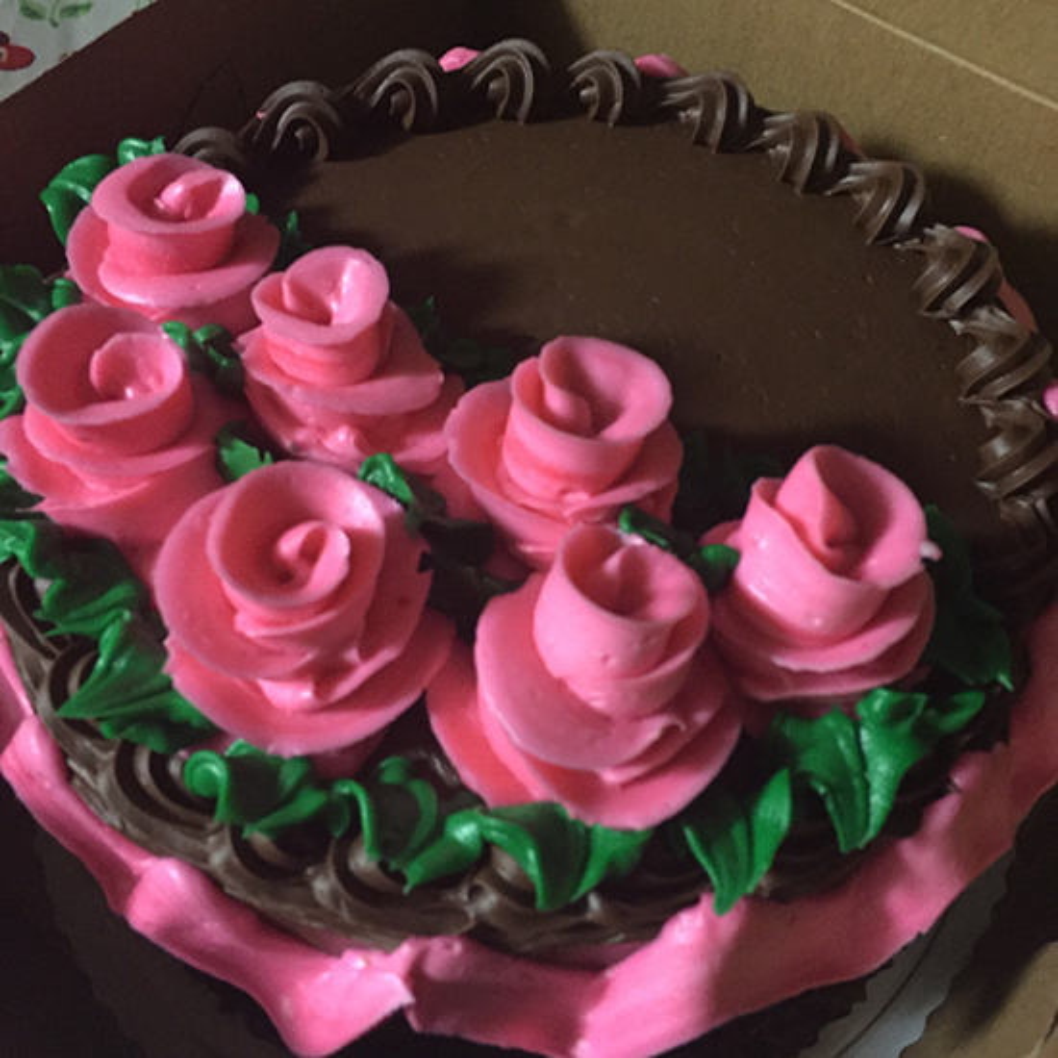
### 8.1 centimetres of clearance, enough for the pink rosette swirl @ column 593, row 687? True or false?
True

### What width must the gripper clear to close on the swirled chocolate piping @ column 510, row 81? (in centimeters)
2.4 centimetres

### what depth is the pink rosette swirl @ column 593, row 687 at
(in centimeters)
31.4 centimetres

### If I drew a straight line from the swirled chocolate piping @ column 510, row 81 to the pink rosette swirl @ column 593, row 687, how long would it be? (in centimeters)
20.5 centimetres

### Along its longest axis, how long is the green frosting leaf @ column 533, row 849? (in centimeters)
4.4 centimetres

